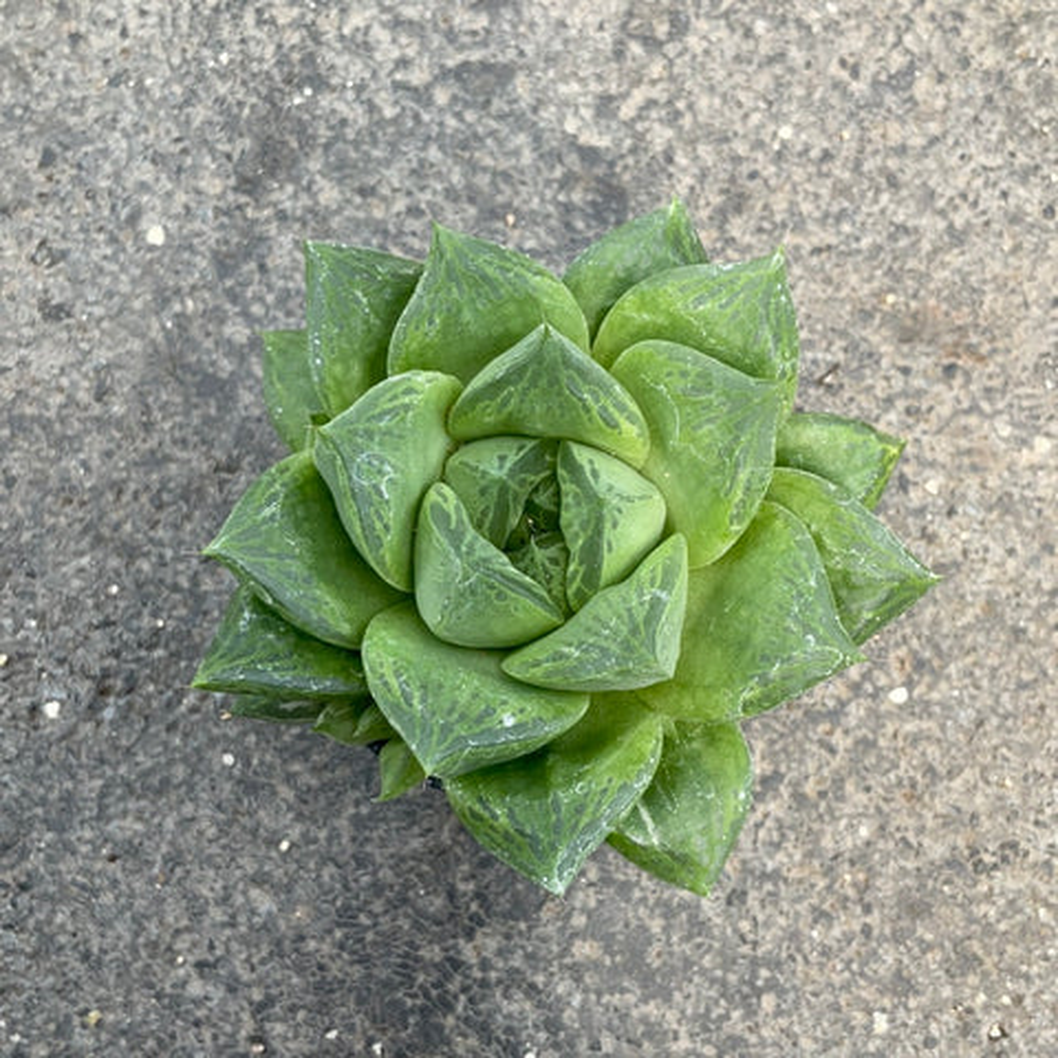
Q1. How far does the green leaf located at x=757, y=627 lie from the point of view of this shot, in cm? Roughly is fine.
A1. 24 cm

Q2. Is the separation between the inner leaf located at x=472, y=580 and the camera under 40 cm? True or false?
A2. true

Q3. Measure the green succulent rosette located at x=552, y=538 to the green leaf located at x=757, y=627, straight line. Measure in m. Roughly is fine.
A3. 0.03 m

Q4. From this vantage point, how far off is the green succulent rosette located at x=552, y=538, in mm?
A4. 240 mm

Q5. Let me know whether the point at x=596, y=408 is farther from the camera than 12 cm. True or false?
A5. true

